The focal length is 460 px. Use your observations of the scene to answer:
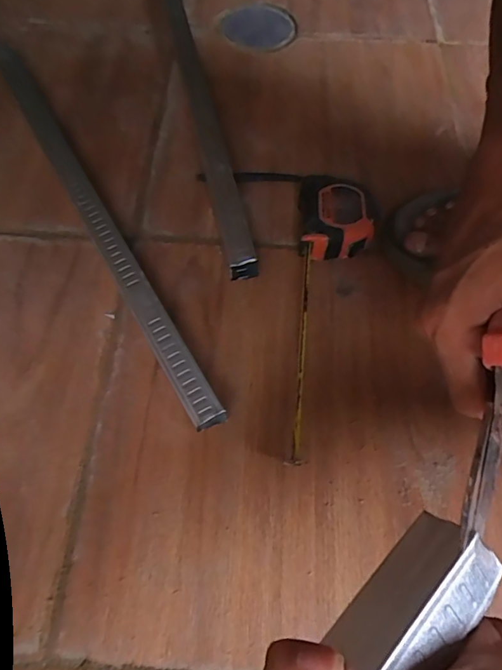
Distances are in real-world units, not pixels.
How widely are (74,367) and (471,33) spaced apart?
0.747 meters

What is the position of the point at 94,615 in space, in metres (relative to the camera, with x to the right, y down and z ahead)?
(-0.120, 0.216, 0.348)

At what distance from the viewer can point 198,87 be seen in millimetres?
628

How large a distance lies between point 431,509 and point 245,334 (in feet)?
0.754

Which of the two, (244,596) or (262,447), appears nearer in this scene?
(244,596)

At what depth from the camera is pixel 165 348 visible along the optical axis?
416 mm

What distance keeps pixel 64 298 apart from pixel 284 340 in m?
0.233

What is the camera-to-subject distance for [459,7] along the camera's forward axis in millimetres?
730

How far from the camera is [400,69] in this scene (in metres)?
0.656

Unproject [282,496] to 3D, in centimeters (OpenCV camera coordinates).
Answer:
(2.7, 13.9, 39.4)

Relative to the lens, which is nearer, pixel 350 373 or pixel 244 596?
pixel 244 596

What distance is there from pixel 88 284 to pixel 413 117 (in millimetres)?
473

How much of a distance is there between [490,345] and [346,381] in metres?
0.230

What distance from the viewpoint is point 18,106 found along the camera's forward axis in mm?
568

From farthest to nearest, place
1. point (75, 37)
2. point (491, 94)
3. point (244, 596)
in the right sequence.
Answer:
1. point (75, 37)
2. point (244, 596)
3. point (491, 94)

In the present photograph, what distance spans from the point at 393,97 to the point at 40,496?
2.104 feet

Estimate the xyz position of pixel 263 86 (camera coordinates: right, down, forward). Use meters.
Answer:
(0.018, -0.347, 0.644)

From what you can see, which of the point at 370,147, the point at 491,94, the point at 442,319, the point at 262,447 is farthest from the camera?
the point at 370,147

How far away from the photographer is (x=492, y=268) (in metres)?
0.223

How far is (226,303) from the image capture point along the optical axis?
18.59 inches

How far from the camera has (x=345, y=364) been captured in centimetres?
44.7

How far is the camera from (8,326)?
45.7 cm

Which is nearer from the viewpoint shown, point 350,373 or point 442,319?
point 442,319
